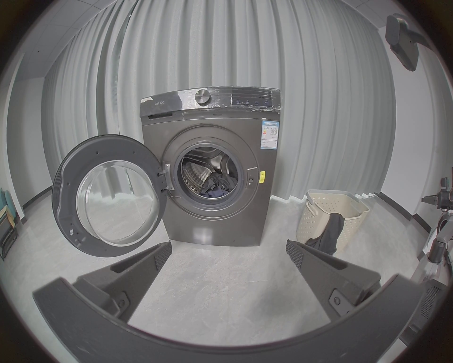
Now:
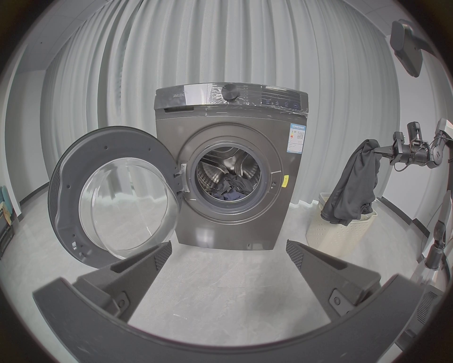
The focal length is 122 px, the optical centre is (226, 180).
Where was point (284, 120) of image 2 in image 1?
[255, 118]
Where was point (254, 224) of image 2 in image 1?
[236, 220]
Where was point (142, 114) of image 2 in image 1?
[137, 117]
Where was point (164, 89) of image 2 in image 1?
[148, 98]
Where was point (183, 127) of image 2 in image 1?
[165, 131]
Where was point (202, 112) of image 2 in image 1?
[180, 117]
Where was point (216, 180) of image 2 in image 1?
[204, 179]
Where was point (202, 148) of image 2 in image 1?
[182, 149]
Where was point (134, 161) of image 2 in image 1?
[121, 163]
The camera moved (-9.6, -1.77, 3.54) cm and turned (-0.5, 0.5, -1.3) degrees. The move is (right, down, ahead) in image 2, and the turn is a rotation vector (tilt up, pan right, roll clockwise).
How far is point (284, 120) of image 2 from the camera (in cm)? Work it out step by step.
Same point in image 1: (255, 118)
Lens distortion: too large to triangulate
Depth ~ 39.0 cm
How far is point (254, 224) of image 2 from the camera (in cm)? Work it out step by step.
Same point in image 1: (236, 220)
Lens distortion: small
Corrected for the turn = (236, 220) rotated by (0.5, -0.5, 1.3) degrees = (234, 219)
Disparity in x = 234 - 254 = -20 px
Pixels from centre = 234 - 226 = 8 px
Depth = (focal length * move right - pixels from centre * move ahead) / disparity = (122 * (-9.6) - 8 * 3.54) / (-20) = (-1171.2 - 28.32) / (-20) = -1199.52 / (-20) = 60.0 cm
